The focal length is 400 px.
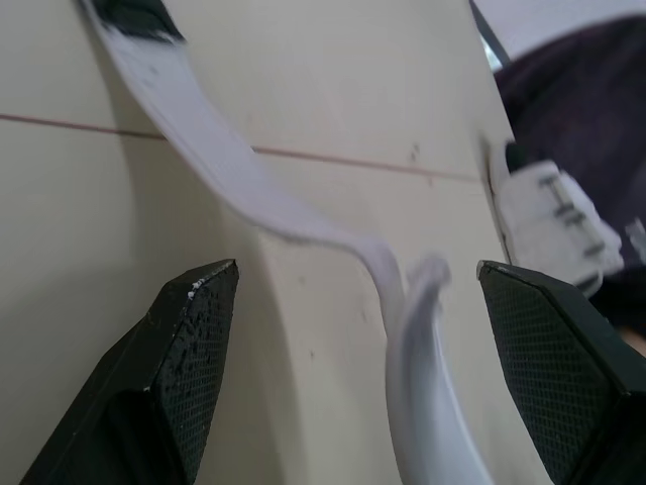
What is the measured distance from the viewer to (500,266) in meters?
0.094

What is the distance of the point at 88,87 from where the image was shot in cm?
9.6

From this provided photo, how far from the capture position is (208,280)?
0.266ft

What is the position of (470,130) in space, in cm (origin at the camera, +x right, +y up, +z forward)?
(13.8, 10.6, 37.4)

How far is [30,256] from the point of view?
0.249 ft

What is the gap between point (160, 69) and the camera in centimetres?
11.1

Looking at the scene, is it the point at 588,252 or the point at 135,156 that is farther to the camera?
the point at 588,252

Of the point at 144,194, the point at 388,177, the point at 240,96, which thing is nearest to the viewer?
the point at 144,194

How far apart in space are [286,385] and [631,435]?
3.17 inches

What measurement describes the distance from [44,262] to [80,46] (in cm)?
5.7

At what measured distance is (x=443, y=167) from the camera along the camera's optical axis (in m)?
0.279

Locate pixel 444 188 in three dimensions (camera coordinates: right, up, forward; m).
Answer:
(0.081, 0.036, 0.267)

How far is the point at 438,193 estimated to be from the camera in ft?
0.829

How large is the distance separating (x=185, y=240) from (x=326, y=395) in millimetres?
65

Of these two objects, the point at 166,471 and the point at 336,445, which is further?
the point at 336,445

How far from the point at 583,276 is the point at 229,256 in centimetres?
30.7

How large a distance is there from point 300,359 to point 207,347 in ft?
0.162

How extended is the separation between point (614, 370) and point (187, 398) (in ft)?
0.220

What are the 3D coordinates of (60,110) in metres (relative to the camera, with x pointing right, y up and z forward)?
(-0.061, 0.030, 0.090)

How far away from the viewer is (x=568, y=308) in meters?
0.070

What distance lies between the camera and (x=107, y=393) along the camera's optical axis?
56 mm

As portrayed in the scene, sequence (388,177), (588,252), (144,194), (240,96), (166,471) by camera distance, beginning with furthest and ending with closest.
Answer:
(588,252), (388,177), (240,96), (144,194), (166,471)

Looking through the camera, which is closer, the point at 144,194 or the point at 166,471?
the point at 166,471
